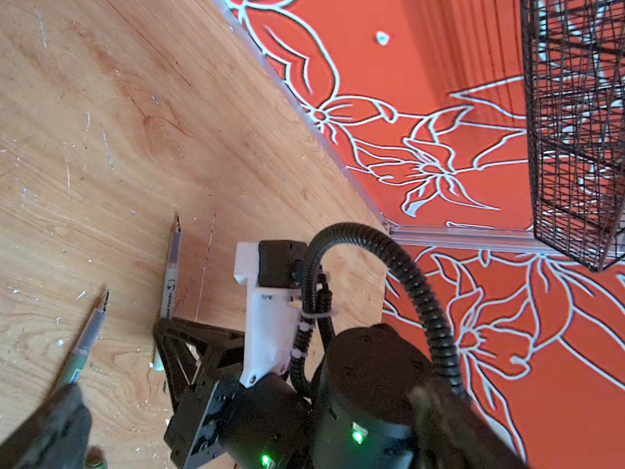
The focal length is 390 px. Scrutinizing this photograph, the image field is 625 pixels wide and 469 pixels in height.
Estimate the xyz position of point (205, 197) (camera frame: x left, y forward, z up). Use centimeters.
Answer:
(10.9, 37.9, 3.5)

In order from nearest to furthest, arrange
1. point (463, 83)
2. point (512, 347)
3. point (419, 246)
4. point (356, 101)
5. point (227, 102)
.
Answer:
point (227, 102) → point (463, 83) → point (356, 101) → point (512, 347) → point (419, 246)

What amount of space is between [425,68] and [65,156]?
0.414 m

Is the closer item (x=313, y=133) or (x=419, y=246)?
(x=313, y=133)

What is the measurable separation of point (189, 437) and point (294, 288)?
0.357ft

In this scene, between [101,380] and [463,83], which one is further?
[463,83]

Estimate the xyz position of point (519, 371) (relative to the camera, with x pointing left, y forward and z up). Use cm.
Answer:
(-37.3, 83.5, -22.8)

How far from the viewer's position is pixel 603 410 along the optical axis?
0.773 metres

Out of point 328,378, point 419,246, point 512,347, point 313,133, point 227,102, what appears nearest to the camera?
point 328,378

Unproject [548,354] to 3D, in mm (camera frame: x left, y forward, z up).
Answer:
(-419, 825, -195)

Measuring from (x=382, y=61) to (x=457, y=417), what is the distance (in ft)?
1.493

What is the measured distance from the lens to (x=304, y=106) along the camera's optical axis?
583mm

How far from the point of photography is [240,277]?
0.282 metres

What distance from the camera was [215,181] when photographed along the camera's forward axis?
0.390 meters

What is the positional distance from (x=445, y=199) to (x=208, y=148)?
1.831ft

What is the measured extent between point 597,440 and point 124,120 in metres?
0.863

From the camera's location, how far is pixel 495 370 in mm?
850

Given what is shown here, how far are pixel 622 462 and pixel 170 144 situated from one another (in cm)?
83.3

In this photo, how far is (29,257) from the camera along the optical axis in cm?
23.2

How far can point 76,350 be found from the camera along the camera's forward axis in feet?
0.860

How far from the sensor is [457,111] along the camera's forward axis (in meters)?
0.550

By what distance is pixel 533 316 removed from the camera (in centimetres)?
85.2
